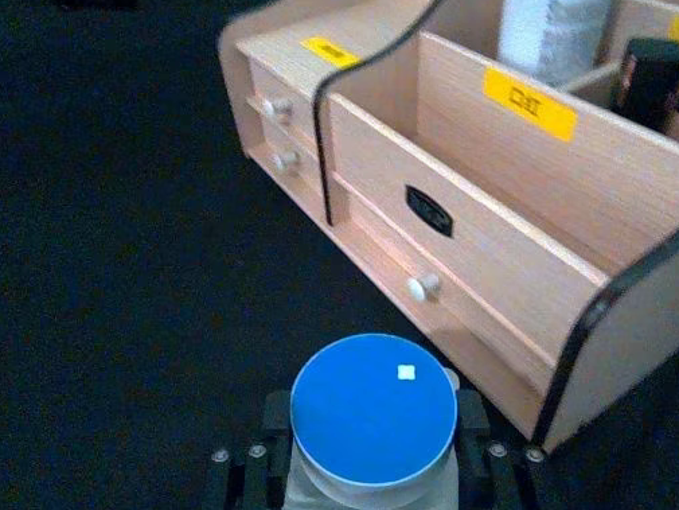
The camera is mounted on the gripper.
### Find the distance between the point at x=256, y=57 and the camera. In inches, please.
12.2 inches.

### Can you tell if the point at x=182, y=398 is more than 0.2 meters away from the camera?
Yes.

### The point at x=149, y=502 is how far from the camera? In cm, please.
21.7 centimeters.

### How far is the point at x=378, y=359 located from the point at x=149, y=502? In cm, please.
12.8 centimeters.

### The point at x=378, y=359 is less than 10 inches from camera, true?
Yes.

